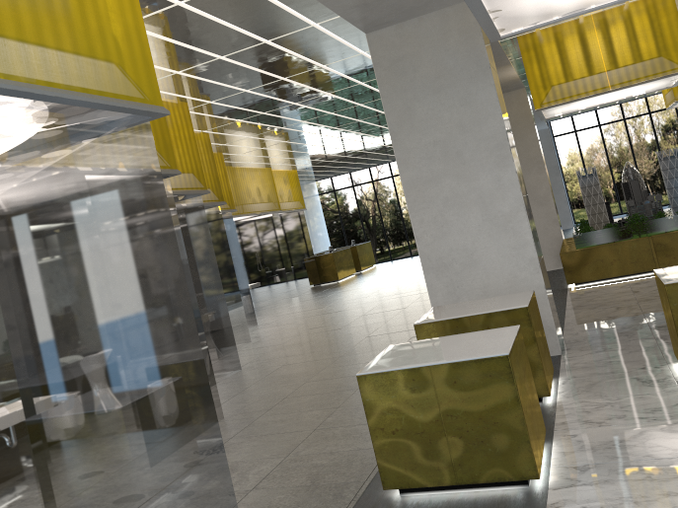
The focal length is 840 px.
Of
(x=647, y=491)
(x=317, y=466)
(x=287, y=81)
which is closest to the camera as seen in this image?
(x=647, y=491)

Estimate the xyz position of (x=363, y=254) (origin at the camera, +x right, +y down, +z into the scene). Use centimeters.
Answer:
(124, -1, 4964)

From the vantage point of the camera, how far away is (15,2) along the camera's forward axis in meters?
5.67

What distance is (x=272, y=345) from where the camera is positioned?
70.5 feet

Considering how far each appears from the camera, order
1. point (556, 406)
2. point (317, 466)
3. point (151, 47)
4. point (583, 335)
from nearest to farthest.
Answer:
point (317, 466)
point (556, 406)
point (151, 47)
point (583, 335)

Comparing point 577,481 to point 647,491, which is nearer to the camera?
point 647,491

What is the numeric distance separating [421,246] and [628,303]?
212 inches

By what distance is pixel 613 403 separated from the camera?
33.0 feet

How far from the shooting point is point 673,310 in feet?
33.1

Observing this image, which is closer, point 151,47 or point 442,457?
point 442,457

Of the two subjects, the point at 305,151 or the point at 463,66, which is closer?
the point at 463,66

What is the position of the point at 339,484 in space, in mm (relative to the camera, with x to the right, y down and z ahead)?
(-24, 2271, 8596)

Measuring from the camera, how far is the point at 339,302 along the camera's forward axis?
30.7m

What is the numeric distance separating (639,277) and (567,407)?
454 inches

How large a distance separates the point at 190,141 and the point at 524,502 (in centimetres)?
1224

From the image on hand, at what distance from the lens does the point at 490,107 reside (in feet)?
43.8

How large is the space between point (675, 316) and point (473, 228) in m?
3.92

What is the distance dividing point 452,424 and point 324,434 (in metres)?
3.47

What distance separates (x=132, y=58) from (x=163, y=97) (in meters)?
9.75

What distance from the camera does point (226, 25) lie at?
12912mm

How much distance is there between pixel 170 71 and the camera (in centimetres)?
1484

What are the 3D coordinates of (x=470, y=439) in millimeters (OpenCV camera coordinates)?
(1050, 1566, 7658)

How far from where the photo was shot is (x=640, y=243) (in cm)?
2093
